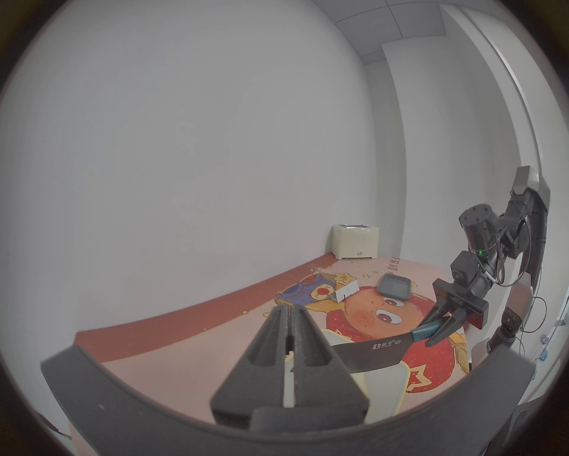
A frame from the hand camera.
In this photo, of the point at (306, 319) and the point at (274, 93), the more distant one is the point at (274, 93).
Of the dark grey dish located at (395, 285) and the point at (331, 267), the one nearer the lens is the dark grey dish located at (395, 285).
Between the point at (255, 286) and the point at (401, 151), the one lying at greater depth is the point at (401, 151).
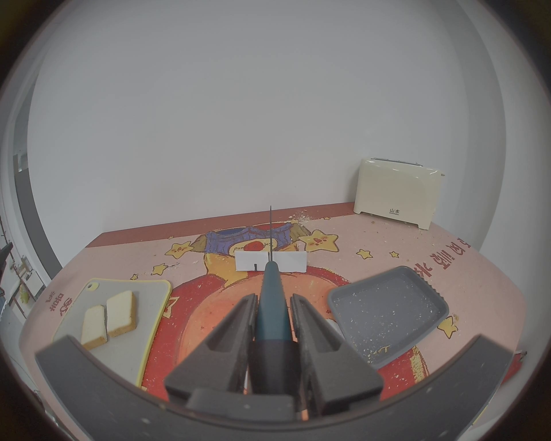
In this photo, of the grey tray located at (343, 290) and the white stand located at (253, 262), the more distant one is the white stand.
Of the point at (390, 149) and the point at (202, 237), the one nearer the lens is the point at (202, 237).
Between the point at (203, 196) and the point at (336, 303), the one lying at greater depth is the point at (203, 196).
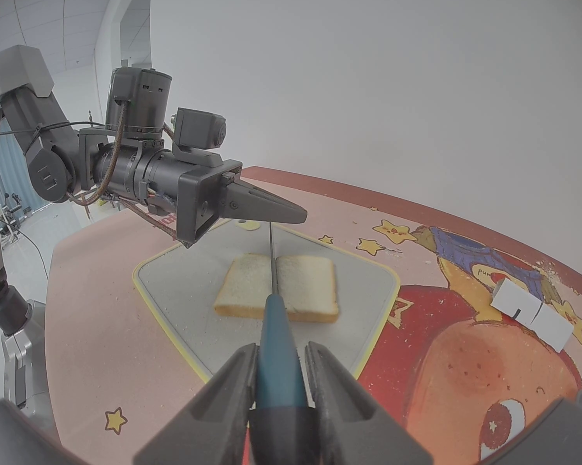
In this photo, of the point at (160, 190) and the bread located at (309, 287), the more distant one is the bread located at (309, 287).
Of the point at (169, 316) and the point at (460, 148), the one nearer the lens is the point at (169, 316).
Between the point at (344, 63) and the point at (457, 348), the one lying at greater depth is the point at (344, 63).
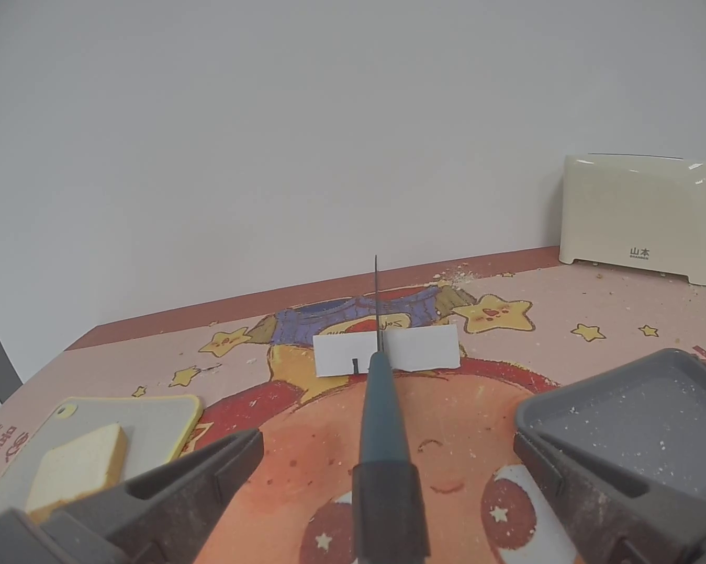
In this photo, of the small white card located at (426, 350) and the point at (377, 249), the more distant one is the point at (377, 249).
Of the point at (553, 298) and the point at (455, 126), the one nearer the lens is the point at (553, 298).
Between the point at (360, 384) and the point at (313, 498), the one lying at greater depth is the point at (360, 384).
